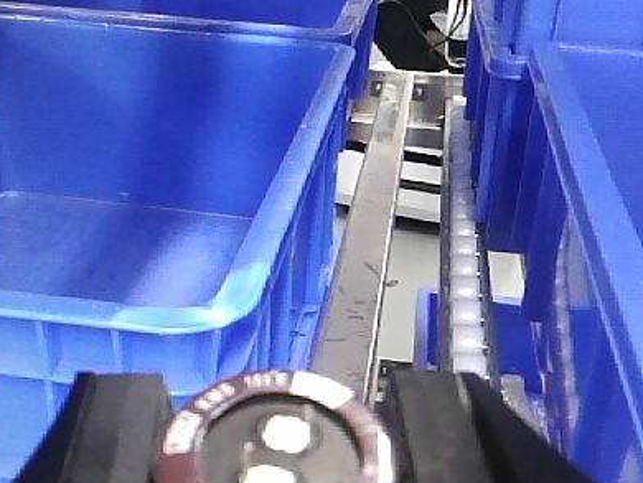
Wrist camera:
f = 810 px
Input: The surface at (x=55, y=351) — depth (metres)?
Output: 0.268m.
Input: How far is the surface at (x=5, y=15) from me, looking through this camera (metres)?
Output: 0.636m.
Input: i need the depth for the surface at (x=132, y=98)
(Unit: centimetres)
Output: 65.5cm.
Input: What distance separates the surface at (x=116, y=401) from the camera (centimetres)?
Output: 9.8cm.
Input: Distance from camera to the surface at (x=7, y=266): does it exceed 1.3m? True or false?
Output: False.
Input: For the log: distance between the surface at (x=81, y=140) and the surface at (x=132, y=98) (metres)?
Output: 0.062m.
